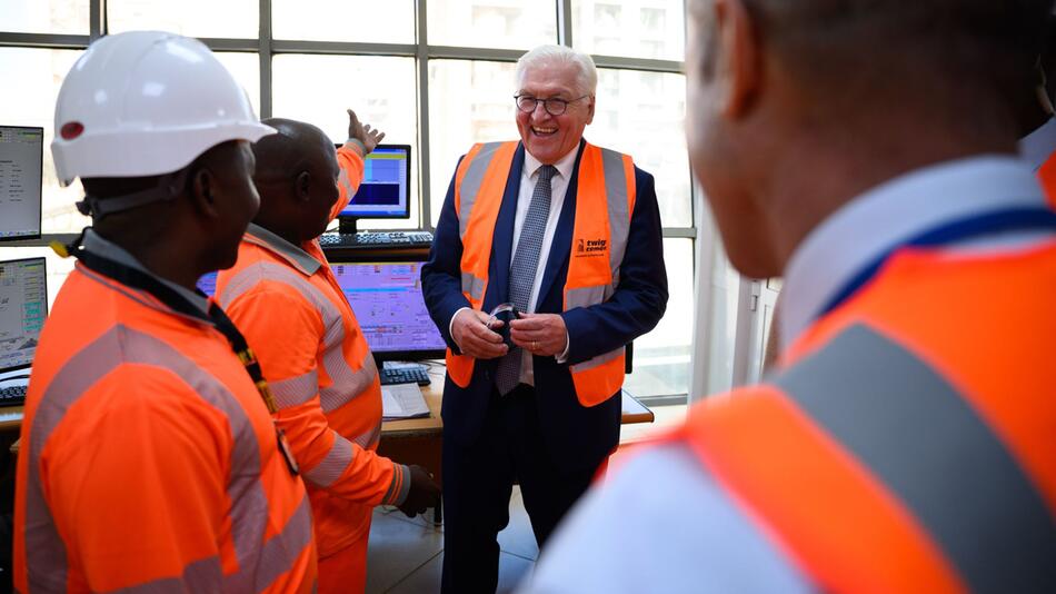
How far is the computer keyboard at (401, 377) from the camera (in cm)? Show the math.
Opposite edges: (379, 375), (428, 377)
True span ~ 18.0 cm
Span in the image = sqrt((428 - 379)**2 + (377 - 375)**2) = 49 px
Focal length ~ 760 px
Distance = focal length * true span / span in the image = 760 * 18.0 / 49 = 279.2 cm
